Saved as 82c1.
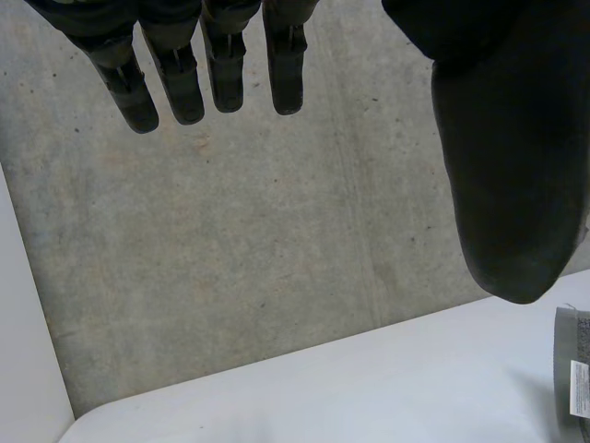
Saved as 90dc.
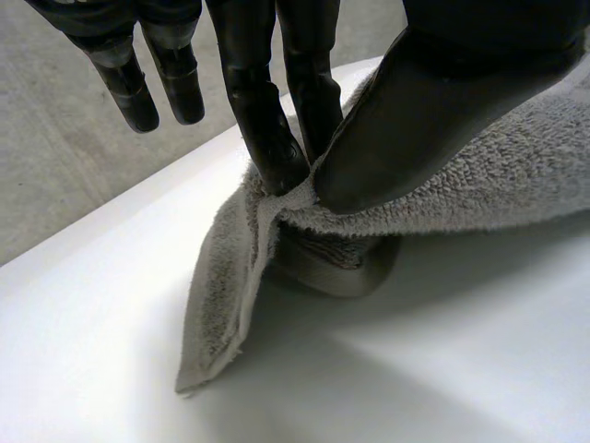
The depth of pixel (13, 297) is 41.4 centimetres.
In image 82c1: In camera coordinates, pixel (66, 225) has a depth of 60.4 centimetres.
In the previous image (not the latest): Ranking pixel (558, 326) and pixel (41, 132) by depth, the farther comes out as pixel (41, 132).
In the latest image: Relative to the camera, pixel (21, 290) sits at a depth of 42.3 centimetres.
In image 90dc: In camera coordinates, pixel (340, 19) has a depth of 95.7 centimetres.
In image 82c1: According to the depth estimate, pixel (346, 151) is 66.8 centimetres from the camera.
